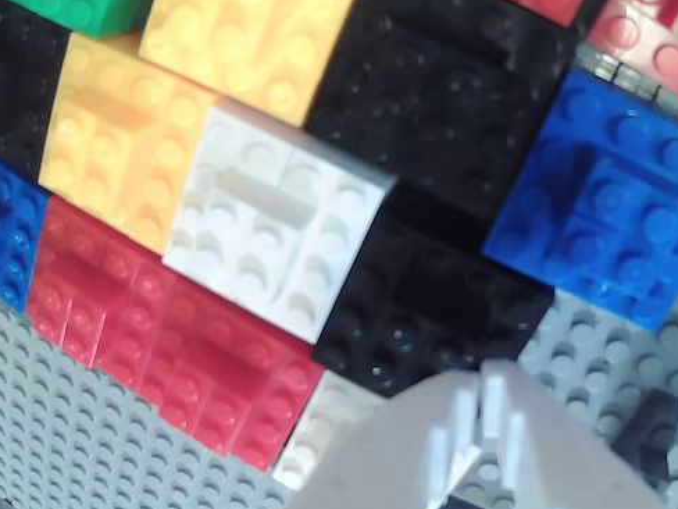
The camera is separated from the black brick located at <438, 298> by 4.2 inches.
Seen from the camera, the point at <321, 277> lies at a depth of 4.3 inches.
The distance between the lens and the point at <327, 426> is 4.8 inches.
The point at <546, 92> appears at a camera distance of 3.5 inches.
